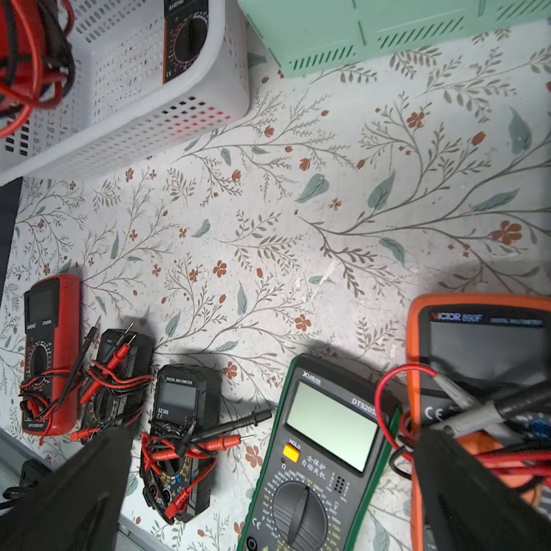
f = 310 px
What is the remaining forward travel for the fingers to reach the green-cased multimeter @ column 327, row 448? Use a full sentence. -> The forward distance from the fingertips along the gripper's pointing direction to the green-cased multimeter @ column 327, row 448 is 92 millimetres.
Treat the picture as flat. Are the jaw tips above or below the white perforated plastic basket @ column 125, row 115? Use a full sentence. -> In the picture, the jaw tips are below the white perforated plastic basket @ column 125, row 115.
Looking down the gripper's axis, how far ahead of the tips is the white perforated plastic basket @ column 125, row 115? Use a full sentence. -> Along the tool axis, the white perforated plastic basket sits beyond the tool tip by 231 millimetres.
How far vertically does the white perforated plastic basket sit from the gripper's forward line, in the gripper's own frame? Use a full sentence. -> According to the wrist camera, the white perforated plastic basket sits relative to the claw's center line at 80 millimetres up.
